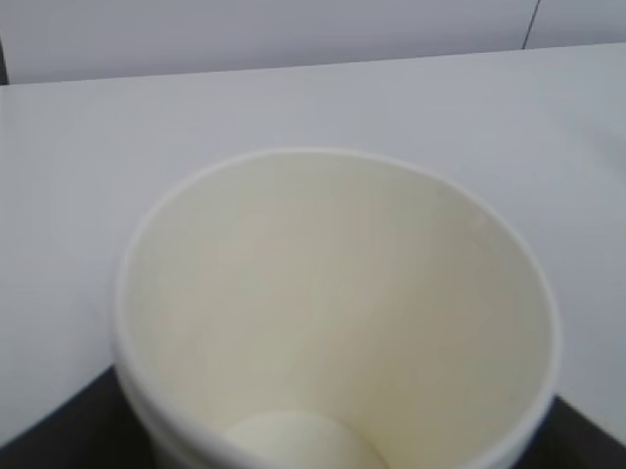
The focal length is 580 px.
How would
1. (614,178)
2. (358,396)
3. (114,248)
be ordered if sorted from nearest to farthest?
(358,396), (114,248), (614,178)

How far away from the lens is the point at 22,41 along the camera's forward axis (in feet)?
1.003

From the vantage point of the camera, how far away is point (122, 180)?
0.826 ft

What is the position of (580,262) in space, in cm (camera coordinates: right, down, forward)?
(11.4, 1.2, 24.9)

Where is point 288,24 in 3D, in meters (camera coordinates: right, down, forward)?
(-0.016, -0.135, 0.368)

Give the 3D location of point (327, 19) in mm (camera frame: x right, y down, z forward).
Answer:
(9, -142, 379)

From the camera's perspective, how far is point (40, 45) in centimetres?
31.1

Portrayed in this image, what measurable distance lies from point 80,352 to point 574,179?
0.827ft

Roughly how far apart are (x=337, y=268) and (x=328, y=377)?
0.116ft

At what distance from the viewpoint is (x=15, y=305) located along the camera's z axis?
7.48 inches

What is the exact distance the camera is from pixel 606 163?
0.324 m

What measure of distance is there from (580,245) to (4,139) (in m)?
0.264

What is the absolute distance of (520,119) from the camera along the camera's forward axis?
0.355 m

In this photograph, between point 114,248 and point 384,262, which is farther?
point 114,248

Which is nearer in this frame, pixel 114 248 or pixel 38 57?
pixel 114 248

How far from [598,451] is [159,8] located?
1.051ft

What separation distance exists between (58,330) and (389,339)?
110mm

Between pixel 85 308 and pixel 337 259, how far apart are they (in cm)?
10.5

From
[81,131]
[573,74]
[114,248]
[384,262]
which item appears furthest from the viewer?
[573,74]

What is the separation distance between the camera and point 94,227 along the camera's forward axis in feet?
0.737

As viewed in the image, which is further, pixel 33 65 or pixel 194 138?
pixel 33 65

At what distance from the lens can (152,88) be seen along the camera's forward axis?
323 millimetres

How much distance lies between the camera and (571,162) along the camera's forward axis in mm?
319
